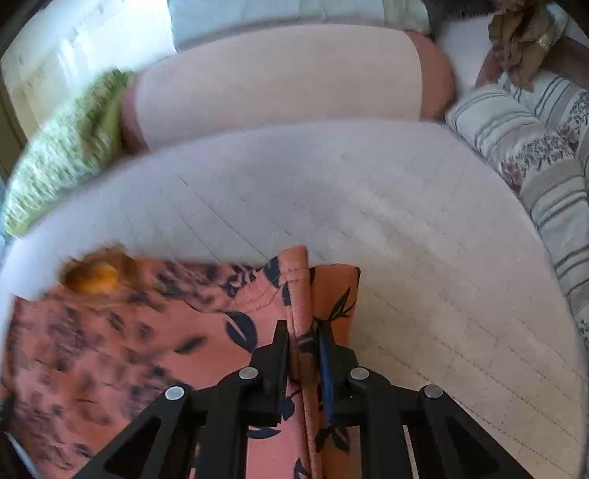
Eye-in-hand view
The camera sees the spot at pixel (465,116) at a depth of 34.8 cm.
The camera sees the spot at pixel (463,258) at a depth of 20.4 cm.
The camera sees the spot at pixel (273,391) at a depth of 7.0 cm.
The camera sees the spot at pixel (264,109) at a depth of 43.4 cm.
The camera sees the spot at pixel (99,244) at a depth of 28.5 cm.
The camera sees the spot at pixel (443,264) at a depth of 20.4 cm.
